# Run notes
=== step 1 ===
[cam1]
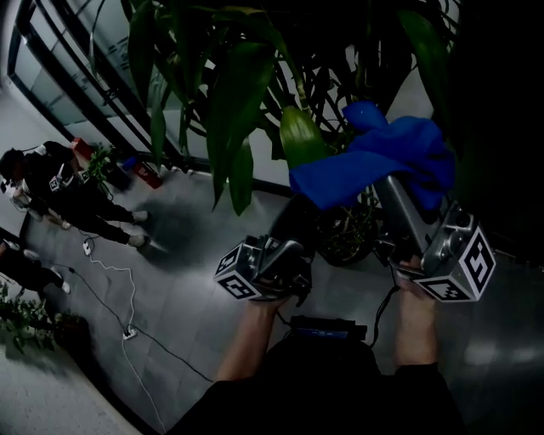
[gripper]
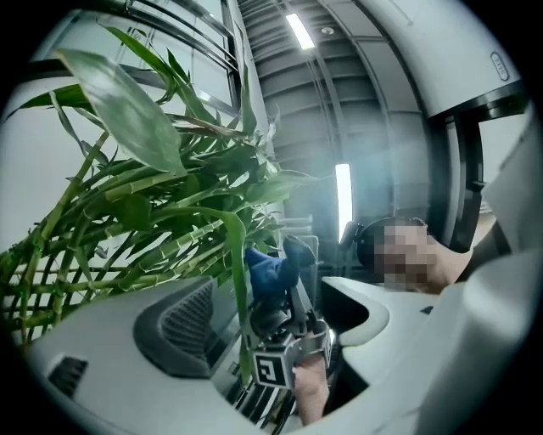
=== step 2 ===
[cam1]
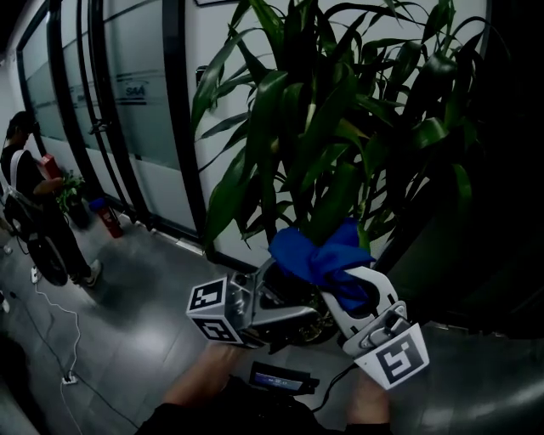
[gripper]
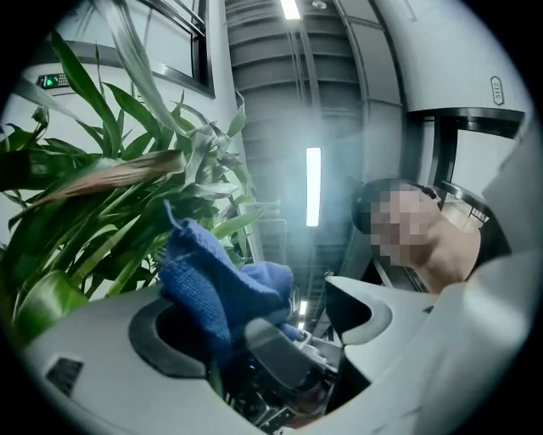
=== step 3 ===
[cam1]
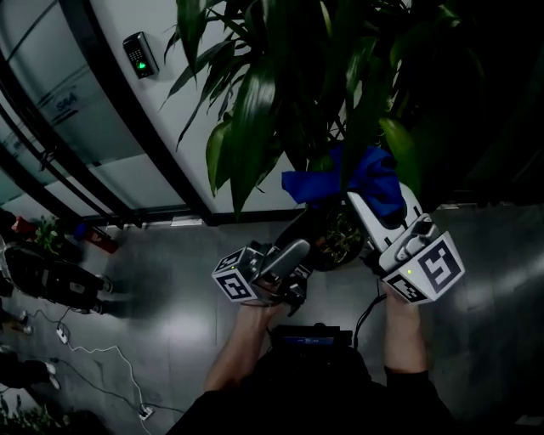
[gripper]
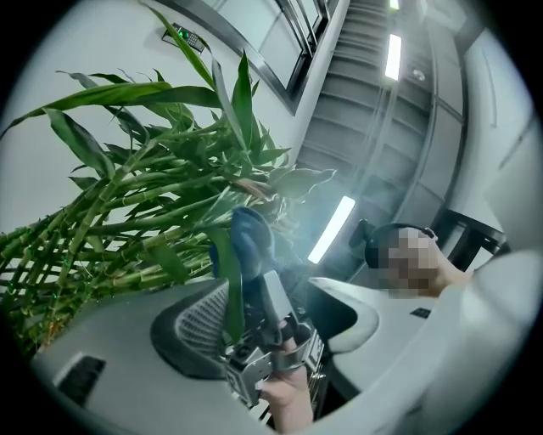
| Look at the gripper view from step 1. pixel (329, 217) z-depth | 2.42 m |
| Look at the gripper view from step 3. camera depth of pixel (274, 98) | 1.04 m |
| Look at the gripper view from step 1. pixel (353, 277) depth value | 2.60 m |
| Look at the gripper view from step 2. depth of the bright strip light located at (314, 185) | 2.10 m |
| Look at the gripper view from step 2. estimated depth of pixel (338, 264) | 3.29 m |
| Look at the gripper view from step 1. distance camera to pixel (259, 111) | 1.89 m |
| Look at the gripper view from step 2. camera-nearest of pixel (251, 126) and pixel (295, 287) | pixel (251, 126) |
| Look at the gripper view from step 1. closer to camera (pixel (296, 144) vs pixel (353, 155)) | pixel (353, 155) |
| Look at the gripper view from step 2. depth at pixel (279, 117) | 1.84 m |
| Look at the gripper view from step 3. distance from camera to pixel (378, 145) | 1.63 m |
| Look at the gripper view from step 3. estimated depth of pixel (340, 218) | 2.07 m |
